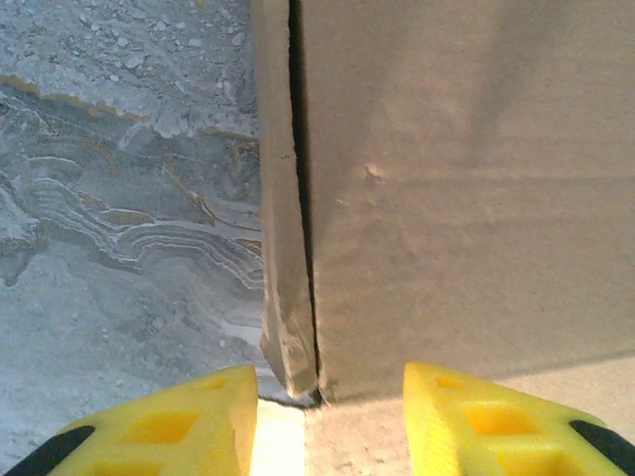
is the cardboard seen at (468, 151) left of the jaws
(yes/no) No
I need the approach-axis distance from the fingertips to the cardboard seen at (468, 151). 9.1 centimetres in the pointing direction.
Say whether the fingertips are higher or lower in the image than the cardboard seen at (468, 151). The fingertips are lower in the image.
